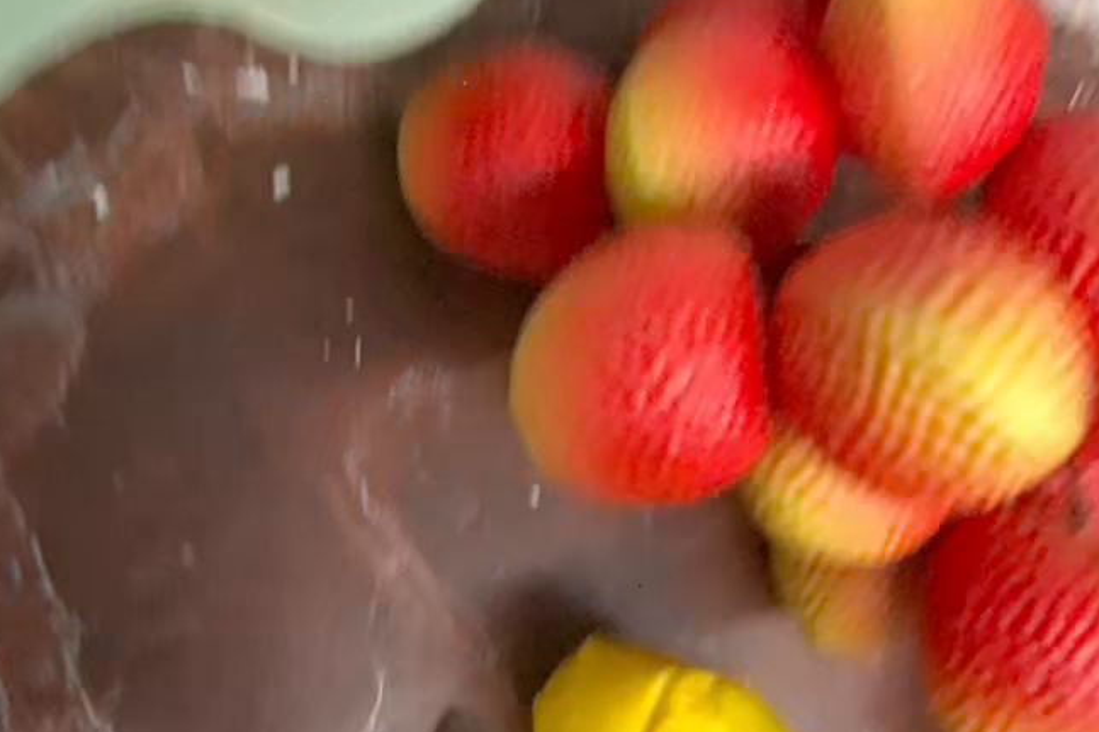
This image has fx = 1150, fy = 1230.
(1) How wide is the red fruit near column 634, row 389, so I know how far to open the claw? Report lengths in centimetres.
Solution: About 3.5 centimetres.
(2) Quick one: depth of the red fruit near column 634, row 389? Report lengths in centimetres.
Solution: About 15.2 centimetres.
